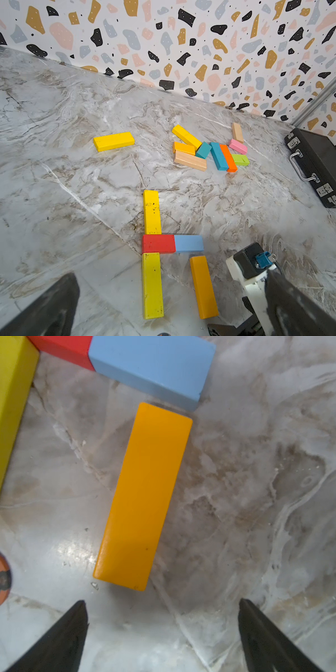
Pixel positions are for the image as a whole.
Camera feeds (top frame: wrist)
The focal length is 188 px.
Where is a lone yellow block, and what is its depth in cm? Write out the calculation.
Location: (113, 141)
Edge pixels: (94, 145), (133, 137)
Span in the image = sqrt((133 - 94)**2 + (145 - 137)**2) = 40 px
True span ~ 9.1 cm
Distance = focal length * true span / span in the image = 188 * 9.1 / 40 = 42.8 cm
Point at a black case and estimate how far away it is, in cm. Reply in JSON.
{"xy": [327, 169], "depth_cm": 61.4}
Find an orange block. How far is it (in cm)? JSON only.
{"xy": [203, 286], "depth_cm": 32.8}
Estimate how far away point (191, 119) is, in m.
0.62
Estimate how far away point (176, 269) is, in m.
0.34
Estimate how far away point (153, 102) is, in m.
0.59
